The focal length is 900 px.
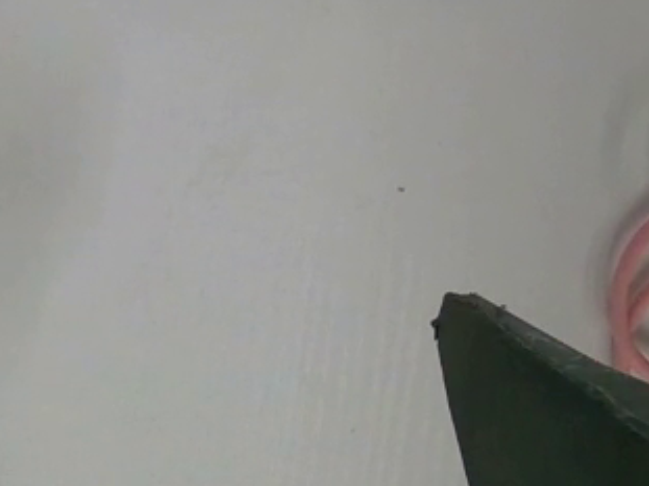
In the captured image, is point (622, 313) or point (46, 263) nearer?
point (46, 263)

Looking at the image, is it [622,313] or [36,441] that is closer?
[36,441]

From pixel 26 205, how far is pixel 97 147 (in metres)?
0.023

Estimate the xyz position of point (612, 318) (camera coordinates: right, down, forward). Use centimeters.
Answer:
(7.2, 1.9, 24.5)

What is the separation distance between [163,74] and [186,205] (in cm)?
3.4

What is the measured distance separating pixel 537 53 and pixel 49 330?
142 mm

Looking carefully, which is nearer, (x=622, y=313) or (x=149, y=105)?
(x=149, y=105)

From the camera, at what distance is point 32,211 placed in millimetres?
218

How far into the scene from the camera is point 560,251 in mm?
242

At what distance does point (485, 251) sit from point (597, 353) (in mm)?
40

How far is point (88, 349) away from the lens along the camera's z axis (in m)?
0.224

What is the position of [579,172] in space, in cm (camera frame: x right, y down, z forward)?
(6.3, -1.8, 24.0)

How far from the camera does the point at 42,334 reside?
0.727ft

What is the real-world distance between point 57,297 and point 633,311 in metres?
0.148

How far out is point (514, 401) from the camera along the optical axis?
0.400 feet

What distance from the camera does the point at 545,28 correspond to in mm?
235

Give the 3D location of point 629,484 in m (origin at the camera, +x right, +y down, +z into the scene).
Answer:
(0.029, 0.023, 0.094)

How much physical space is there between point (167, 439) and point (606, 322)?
117 mm

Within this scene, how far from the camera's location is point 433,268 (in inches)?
9.32

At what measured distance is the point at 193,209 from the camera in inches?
8.85

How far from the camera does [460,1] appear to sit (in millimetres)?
231
